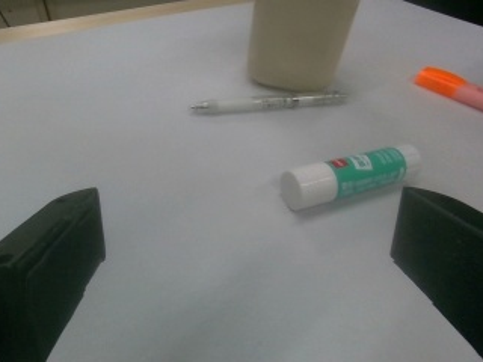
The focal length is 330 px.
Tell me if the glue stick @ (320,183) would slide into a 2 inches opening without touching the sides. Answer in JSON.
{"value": true}

